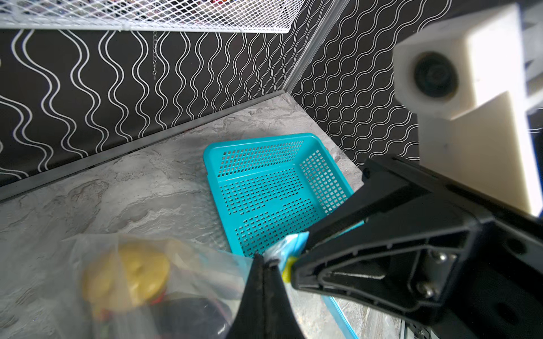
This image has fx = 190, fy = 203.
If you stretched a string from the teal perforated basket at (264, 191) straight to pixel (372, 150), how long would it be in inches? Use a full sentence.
In the real scene, the teal perforated basket at (264, 191) and pixel (372, 150) are separated by 20.1 inches, point to point.
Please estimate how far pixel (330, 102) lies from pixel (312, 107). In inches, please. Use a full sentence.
The vector from pixel (330, 102) to pixel (312, 107) has a length of 3.3 inches.
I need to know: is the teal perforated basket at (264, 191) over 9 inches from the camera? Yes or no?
Yes
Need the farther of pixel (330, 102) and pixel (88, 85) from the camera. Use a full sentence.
For pixel (330, 102) versus pixel (88, 85), the deeper object is pixel (330, 102).
